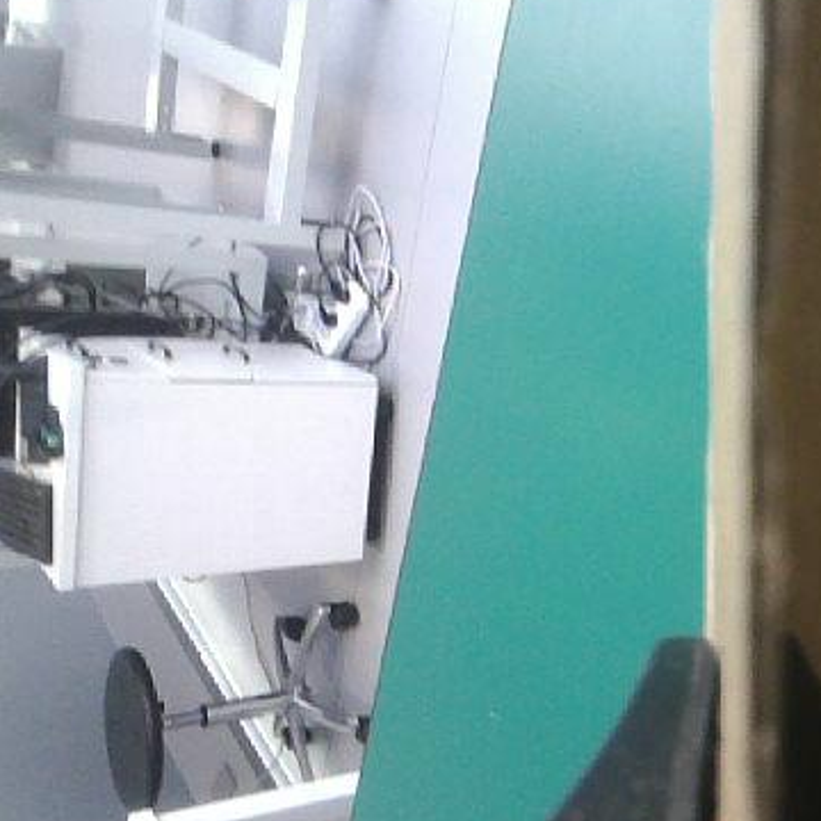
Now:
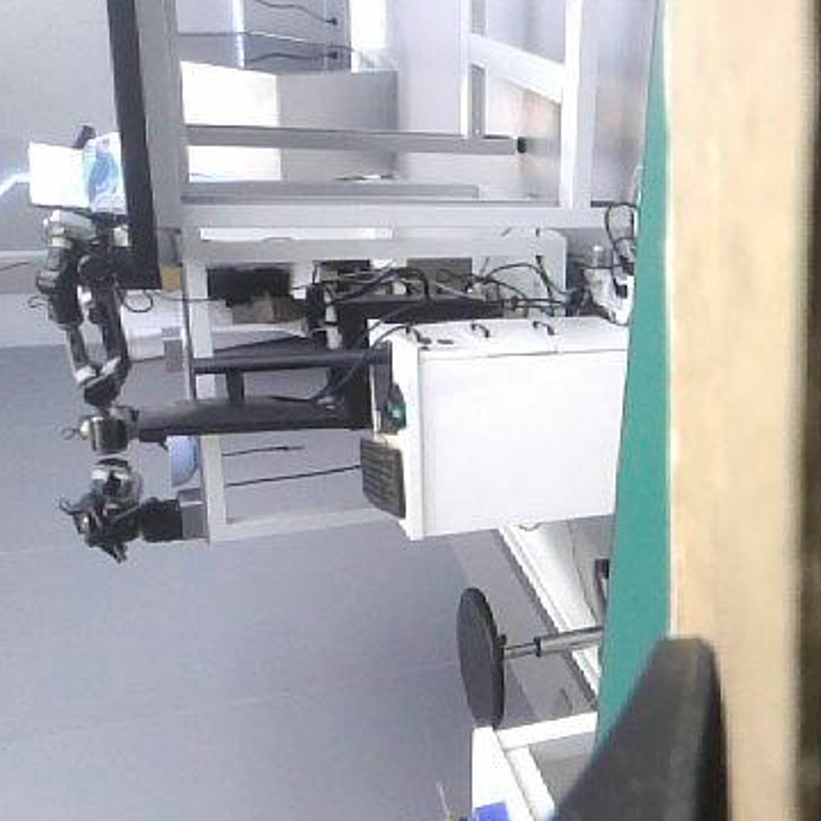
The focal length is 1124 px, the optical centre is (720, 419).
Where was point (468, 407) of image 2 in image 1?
[141, 435]
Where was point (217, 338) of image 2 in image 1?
out of view
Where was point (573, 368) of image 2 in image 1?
[271, 399]
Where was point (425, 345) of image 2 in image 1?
[93, 363]
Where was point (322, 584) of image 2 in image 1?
out of view
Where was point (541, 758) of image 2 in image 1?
out of view
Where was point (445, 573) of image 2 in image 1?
[90, 624]
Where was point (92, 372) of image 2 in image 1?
out of view
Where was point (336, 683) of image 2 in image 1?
out of view
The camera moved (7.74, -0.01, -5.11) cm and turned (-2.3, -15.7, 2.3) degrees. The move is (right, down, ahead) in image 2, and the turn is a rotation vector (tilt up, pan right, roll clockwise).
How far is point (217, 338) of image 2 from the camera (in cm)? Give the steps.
Same point in image 1: out of view, so can't triangulate
Depth by eye ≈ 298.6 cm
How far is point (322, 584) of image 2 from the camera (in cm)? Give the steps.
Same point in image 1: out of view, so can't triangulate
Depth by eye ≈ 414.8 cm
